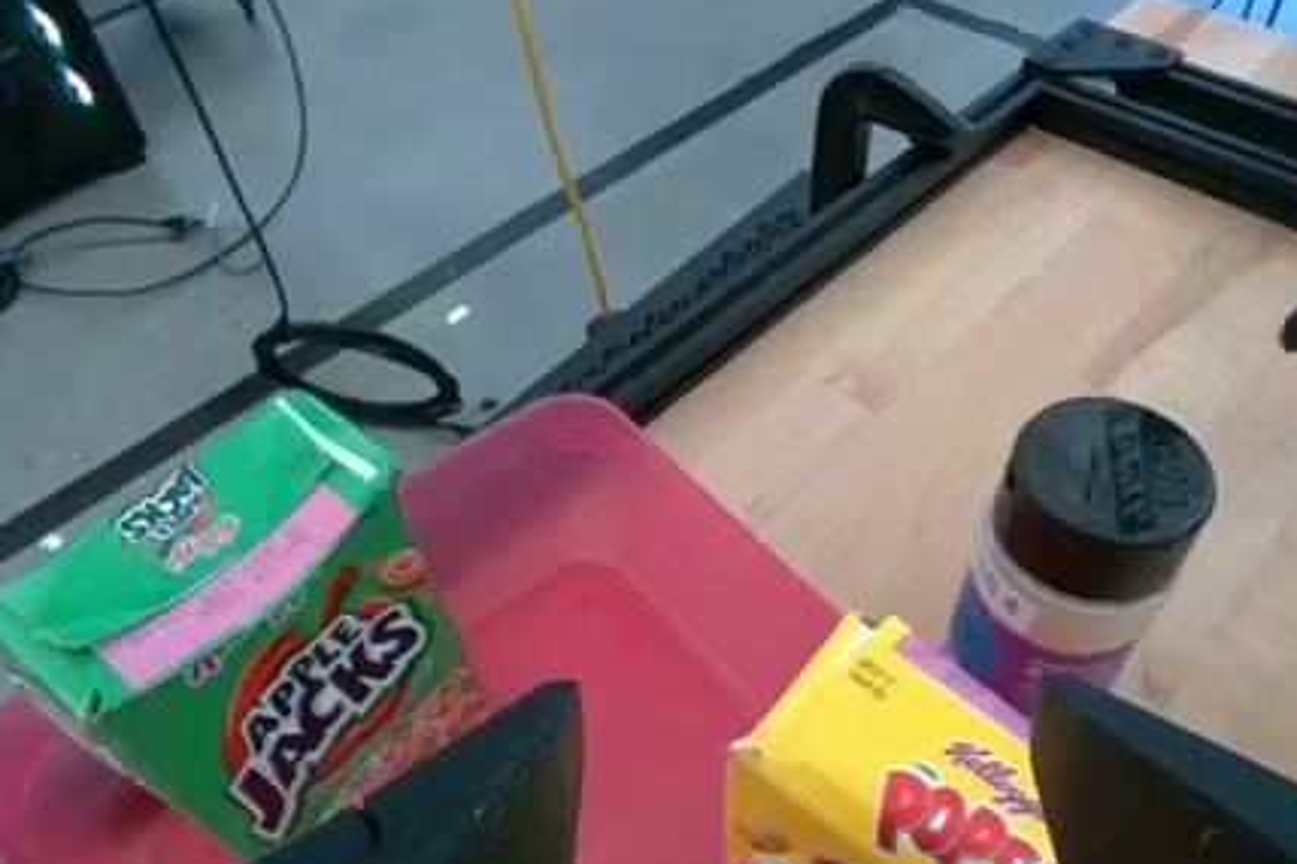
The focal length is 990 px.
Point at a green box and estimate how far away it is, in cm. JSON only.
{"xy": [228, 638], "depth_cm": 19.2}
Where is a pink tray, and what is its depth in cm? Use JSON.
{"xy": [619, 592], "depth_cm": 32.6}
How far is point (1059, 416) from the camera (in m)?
0.223
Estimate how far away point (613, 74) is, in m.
2.248
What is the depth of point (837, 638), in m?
0.174
